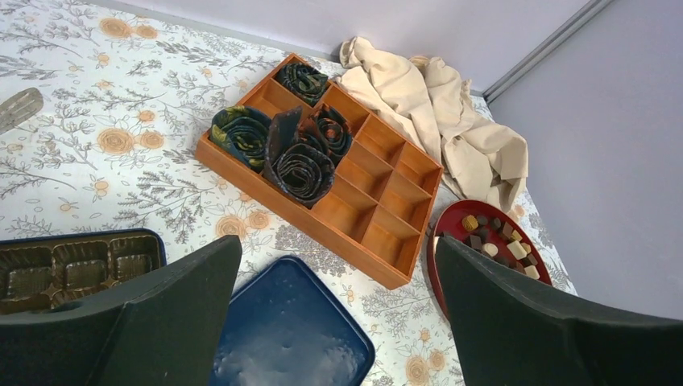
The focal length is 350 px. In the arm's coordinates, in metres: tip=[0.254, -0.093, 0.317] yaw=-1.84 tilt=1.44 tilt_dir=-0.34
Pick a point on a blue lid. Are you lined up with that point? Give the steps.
Blue lid: pixel (295, 342)
Spot straight below the gripper: (217, 343)
Gap right in the picture ≈ 0.091 m
Gap up in the picture ≈ 0.009 m
Picture right, in the arm's axes = (cos(yaw), sin(yaw)) = (cos(-1.84), sin(-1.84)) = (-0.266, -0.964)
Picture up, in the arm's axes = (-sin(yaw), cos(yaw)) = (0.964, -0.266)
Move = gap right × picture right + gap up × picture up = 0.091 × (-0.266, -0.964) + 0.009 × (0.964, -0.266) = (-0.016, -0.090) m
Goal = tip + move = (0.254, -0.093) + (-0.016, -0.090) = (0.238, -0.183) m
Length of the move = √((-0.016)² + (-0.090)²) = 0.091 m
Lined up (within 0.02 m)? 0.091 ≥ 0.02, so no
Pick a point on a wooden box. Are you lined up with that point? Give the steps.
Wooden box: pixel (366, 220)
Spot straight below the gripper: (217, 343)
Gap right in the picture ≈ 0.180 m
Gap up in the picture ≈ 0.183 m
Picture right, in the arm's axes = (cos(yaw), sin(yaw)) = (cos(-1.84), sin(-1.84)) = (-0.266, -0.964)
Picture up, in the arm's axes = (-sin(yaw), cos(yaw)) = (0.964, -0.266)
Move = gap right × picture right + gap up × picture up = 0.180 × (-0.266, -0.964) + 0.183 × (0.964, -0.266) = (0.129, -0.222) m
Goal = tip + move = (0.254, -0.093) + (0.129, -0.222) = (0.383, -0.315) m
Length of the move = √(0.129² + (-0.222)²) = 0.257 m
Lined up (within 0.02 m)? 0.257 ≥ 0.02, so no
